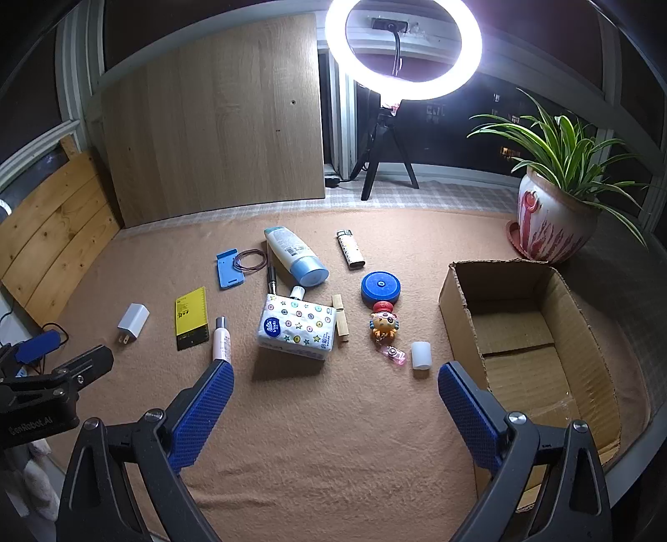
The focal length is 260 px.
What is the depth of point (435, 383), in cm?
23.4
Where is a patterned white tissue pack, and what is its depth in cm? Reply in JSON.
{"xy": [296, 325], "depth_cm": 24.9}
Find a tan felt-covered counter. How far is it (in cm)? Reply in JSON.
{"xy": [313, 437], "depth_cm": 20.6}
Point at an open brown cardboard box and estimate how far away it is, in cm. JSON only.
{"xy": [525, 333], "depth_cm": 25.3}
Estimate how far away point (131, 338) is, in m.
0.282
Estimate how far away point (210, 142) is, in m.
0.418
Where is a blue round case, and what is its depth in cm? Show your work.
Location: (380, 287)
Edge pixels: (360, 291), (400, 285)
Size in the image = sqrt((400 - 360)^2 + (291 - 285)^2) = 40 px
True size: about 5.0 cm
Depth = focal length * true size / size in the image = 260 * 5.0 / 40 = 32.5 cm
